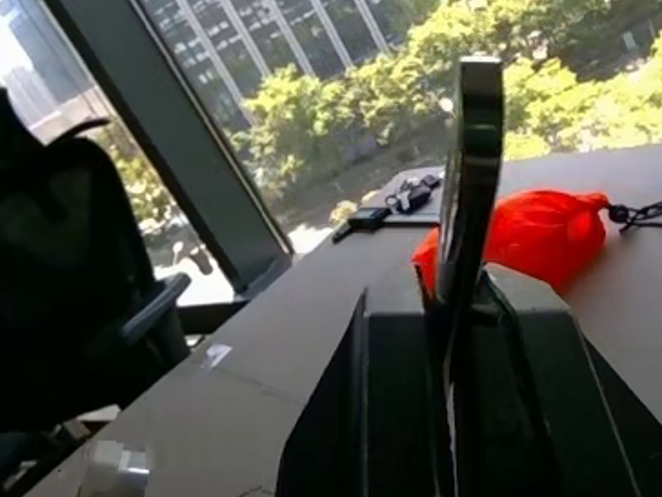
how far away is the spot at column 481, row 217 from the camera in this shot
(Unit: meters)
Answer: Roughly 0.070 metres.
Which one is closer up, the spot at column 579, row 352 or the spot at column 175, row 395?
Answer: The spot at column 579, row 352.
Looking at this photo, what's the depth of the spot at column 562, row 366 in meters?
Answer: Roughly 0.070 metres.
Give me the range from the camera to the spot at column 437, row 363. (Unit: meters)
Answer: Roughly 0.072 metres.
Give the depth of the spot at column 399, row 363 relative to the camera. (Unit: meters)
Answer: Roughly 0.071 metres.
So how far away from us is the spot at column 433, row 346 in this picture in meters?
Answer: Roughly 0.075 metres.
